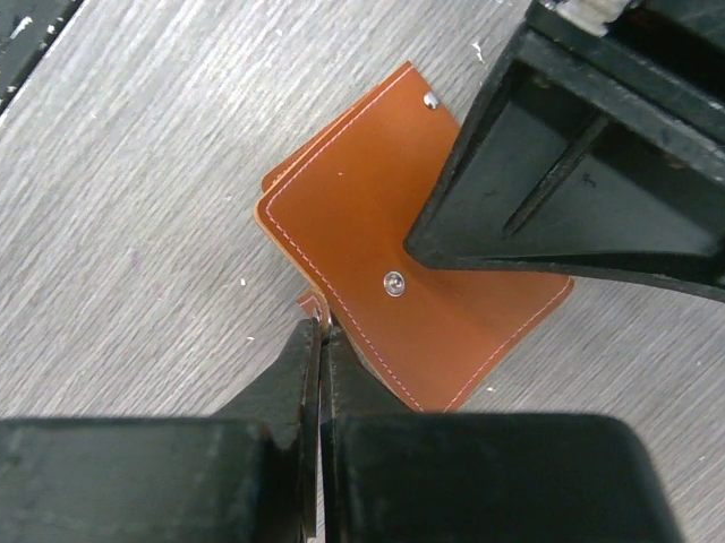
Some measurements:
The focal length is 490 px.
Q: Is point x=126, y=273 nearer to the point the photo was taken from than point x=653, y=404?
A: Yes.
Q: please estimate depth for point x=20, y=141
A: 17.3 centimeters.
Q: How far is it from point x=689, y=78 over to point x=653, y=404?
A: 17.3 centimeters.
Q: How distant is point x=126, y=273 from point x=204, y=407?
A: 6.4 centimeters.
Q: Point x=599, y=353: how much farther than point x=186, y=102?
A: 3.4 centimeters.
